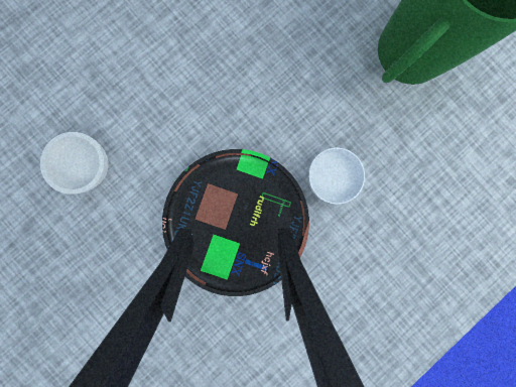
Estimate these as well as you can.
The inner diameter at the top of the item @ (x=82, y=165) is 5 centimetres.
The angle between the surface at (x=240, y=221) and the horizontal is 0 deg.
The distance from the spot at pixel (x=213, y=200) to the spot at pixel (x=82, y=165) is 13 centimetres.
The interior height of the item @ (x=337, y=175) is 1 centimetre.
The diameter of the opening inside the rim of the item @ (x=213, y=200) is 13 centimetres.
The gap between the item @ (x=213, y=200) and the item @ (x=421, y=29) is 11 centimetres.
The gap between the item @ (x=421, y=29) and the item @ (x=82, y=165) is 26 centimetres.
